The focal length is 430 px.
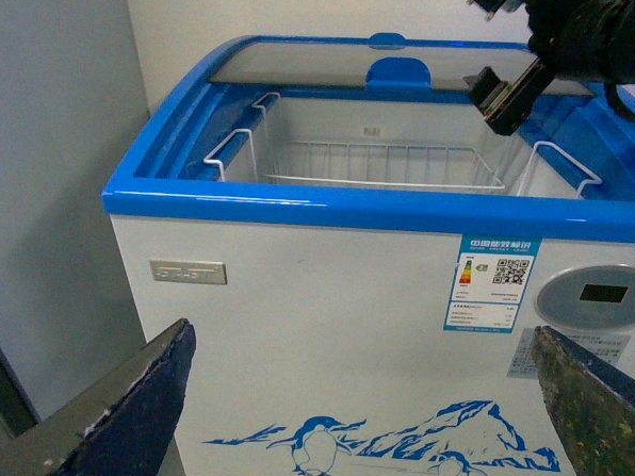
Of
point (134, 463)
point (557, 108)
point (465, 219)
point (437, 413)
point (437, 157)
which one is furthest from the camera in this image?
point (437, 157)

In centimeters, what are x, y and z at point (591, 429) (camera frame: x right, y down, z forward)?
(5.2, 3.7, 7.9)

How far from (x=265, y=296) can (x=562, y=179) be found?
0.390 m

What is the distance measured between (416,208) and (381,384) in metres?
0.206

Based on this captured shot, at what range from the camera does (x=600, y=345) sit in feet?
1.275

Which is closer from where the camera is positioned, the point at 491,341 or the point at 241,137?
the point at 491,341

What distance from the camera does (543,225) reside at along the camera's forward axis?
0.331m

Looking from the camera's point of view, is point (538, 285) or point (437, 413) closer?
point (538, 285)

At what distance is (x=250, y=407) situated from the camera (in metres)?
0.483

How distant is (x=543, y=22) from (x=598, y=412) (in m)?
0.343

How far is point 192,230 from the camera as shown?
374 mm

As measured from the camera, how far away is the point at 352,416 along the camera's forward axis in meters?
0.475

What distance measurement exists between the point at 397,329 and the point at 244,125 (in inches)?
15.04

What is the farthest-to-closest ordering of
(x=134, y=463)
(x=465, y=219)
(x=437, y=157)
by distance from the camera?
(x=437, y=157) → (x=465, y=219) → (x=134, y=463)

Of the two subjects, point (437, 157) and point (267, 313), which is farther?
point (437, 157)

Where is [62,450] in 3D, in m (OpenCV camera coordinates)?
(-0.037, 0.031, 0.060)

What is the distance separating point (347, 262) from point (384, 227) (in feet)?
0.155

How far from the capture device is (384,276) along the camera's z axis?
0.374m

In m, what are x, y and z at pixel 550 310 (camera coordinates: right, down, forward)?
(0.208, 0.065, 0.373)

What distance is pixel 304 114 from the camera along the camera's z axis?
834mm

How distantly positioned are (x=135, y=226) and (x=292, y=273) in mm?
144

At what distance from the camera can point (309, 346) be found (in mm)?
424

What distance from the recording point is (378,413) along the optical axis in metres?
0.467
